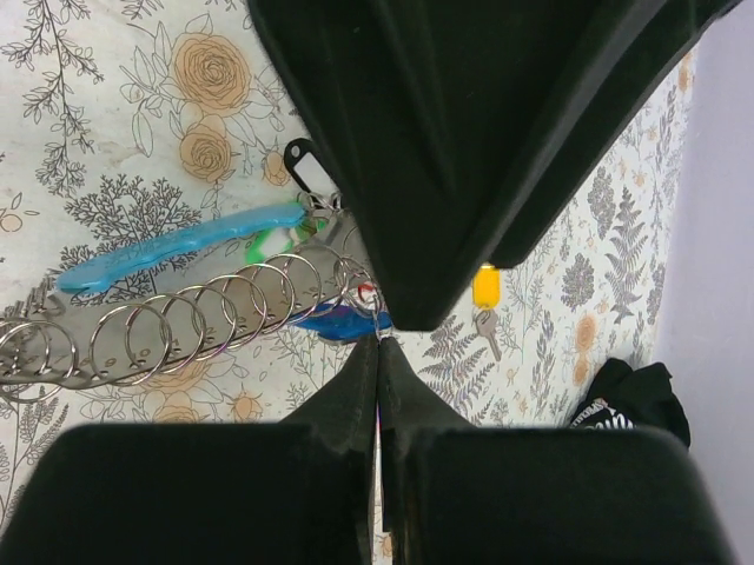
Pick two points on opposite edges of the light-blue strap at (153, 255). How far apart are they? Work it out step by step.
Actual size ~ 12.5 cm
Edges: (58, 288), (300, 206)
Size in the image = sqrt((300 - 58)**2 + (288 - 206)**2) = 256 px
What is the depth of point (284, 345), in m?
0.276
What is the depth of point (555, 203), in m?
0.127
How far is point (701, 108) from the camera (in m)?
0.593
